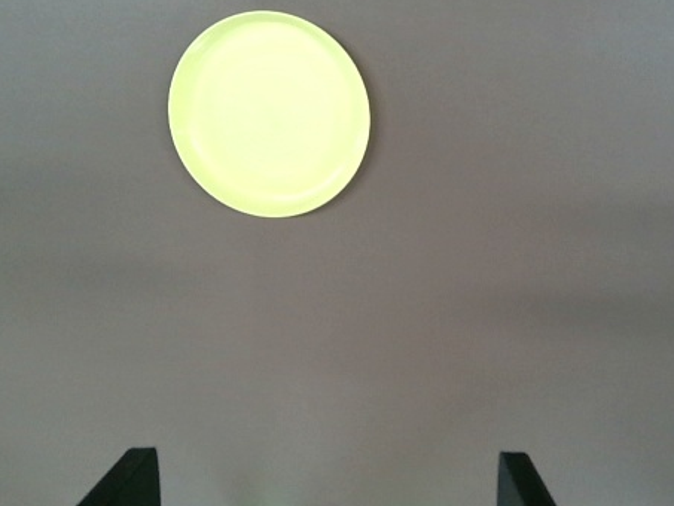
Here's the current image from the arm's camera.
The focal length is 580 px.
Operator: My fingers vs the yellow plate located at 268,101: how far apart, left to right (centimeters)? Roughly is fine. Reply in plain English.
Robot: The arm's lateral step to align the jaws with the yellow plate located at 268,101 is 8 centimeters left.
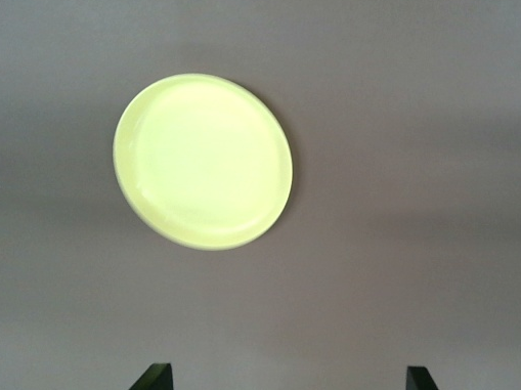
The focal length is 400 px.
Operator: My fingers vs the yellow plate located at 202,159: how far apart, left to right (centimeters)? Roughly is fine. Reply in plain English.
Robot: The arm's lateral step to align the jaws with the yellow plate located at 202,159 is 11 centimeters left.
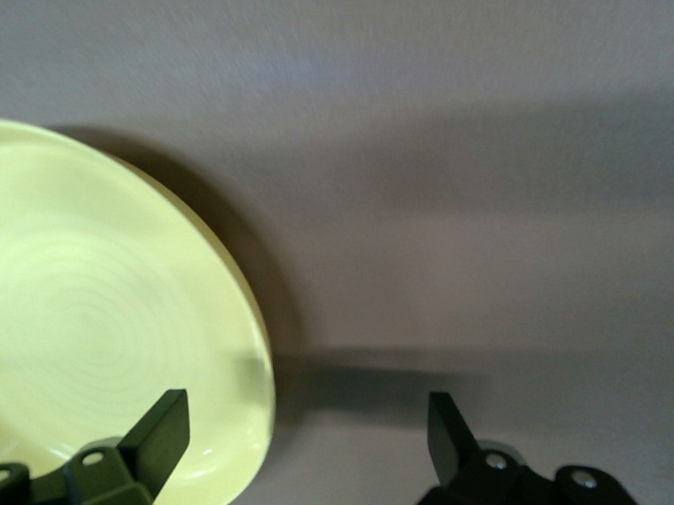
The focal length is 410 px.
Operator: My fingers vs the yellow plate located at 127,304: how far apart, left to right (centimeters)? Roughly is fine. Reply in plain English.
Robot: The arm's lateral step to align the jaws with the yellow plate located at 127,304 is 8 centimeters left.
